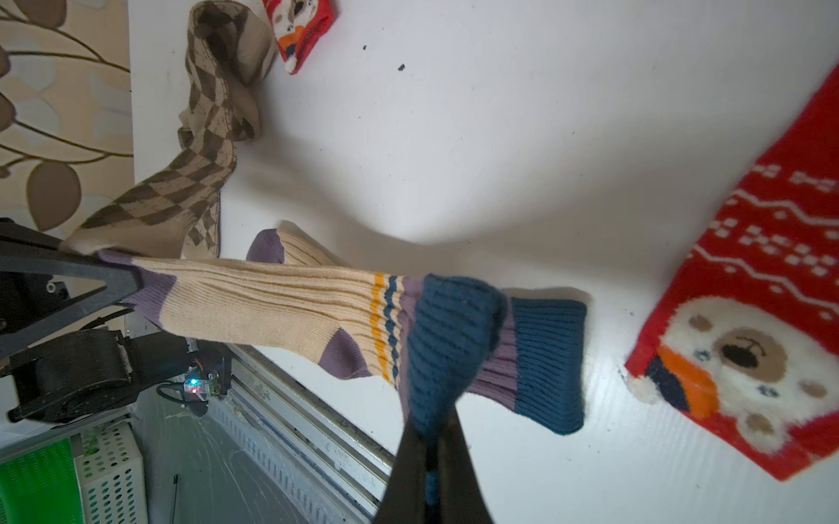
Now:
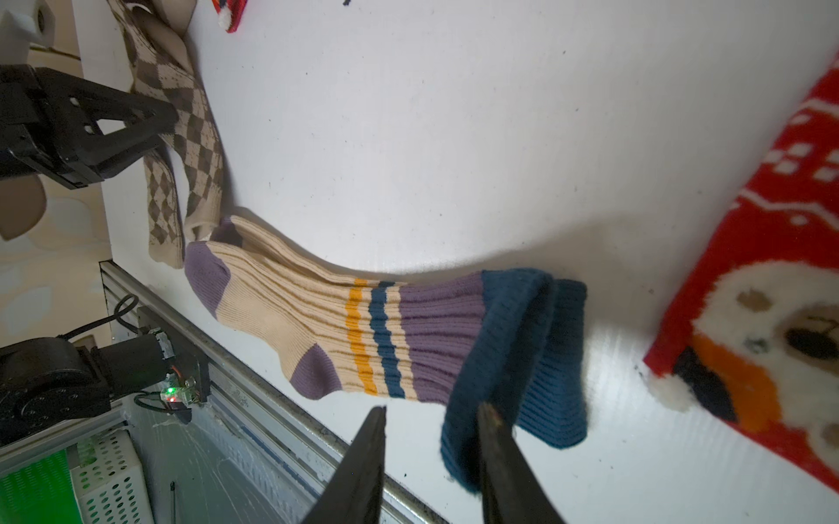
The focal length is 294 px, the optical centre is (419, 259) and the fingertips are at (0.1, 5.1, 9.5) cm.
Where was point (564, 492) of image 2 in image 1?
[559, 473]
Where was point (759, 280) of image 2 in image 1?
[704, 309]
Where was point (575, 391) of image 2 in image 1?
[575, 388]
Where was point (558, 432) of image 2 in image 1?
[561, 421]
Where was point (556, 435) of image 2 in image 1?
[560, 423]
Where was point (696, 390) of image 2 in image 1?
[661, 387]
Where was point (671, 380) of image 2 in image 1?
[644, 380]
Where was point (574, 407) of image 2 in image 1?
[575, 400]
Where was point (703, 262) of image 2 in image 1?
[668, 294]
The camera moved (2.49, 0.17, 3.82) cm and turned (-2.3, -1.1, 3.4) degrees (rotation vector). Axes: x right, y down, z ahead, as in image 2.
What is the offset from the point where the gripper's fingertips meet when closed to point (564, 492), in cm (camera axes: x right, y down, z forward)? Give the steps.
Same point in image 1: (559, 473)
Lens distortion: small
With the camera's turn undone = (559, 473) rotated by (2.3, 1.1, -3.4) degrees = (574, 449)
Disparity in y = 449 - 492 = -43 px
Pixels from centre = 449 - 259 = 190 px
Depth = (focal length * move down - pixels from centre * move ahead) / disparity = (294 * 0.17 - 190 * 3.82) / (-43) = (49.98 - 725.8) / (-43) = -675.82 / (-43) = 15.7 cm
Right of the camera: about 7.7 cm
Down from the camera: about 11.7 cm
From the fingertips = (right, down, depth) - fingertips = (7.7, 11.7, 15.7) - (0.1, 5.1, 9.5) = (7.6, 6.6, 6.2) cm
Would the fingertips close on that exact spot? no
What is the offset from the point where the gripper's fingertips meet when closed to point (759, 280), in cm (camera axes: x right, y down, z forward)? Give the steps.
Same point in image 1: (704, 309)
Lens distortion: small
With the camera's turn undone = (704, 309) rotated by (2.3, 1.1, -3.4) degrees = (716, 280)
Disparity in x = 716 - 759 = -43 px
Pixels from centre = 716 - 419 = 297 px
Depth = (focal length * move right - pixels from centre * move ahead) / disparity = (294 * 2.49 - 297 * 3.82) / (-43) = (732.06 - 1134.54) / (-43) = -402.48 / (-43) = 9.4 cm
Right of the camera = (x - centre x) * depth / focal length = (759 - 419) * 9.4 / 294 = 10.9 cm
Down from the camera = (y - centre y) * depth / focal length = (280 - 259) * 9.4 / 294 = 0.7 cm
From the fingertips = (right, down, depth) - fingertips = (10.9, 0.7, 9.4) - (0.1, 5.1, 9.5) = (10.8, -4.4, -0.1) cm
Would the fingertips close on that exact spot? no
